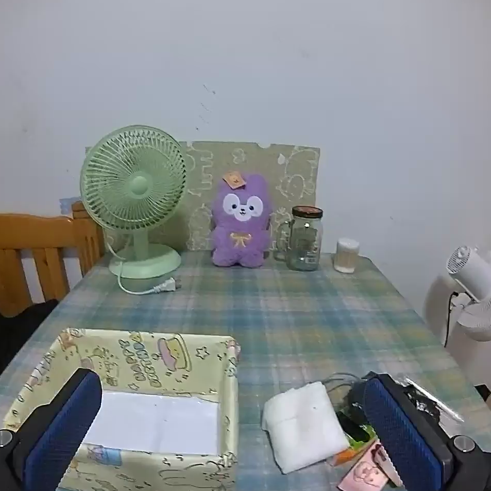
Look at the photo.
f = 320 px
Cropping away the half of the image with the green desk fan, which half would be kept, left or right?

Right

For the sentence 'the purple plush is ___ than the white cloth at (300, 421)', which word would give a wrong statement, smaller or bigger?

Smaller

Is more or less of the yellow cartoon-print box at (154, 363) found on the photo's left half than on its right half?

More

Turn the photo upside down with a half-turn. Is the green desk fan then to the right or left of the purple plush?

Right

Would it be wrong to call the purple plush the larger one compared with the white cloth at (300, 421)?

No

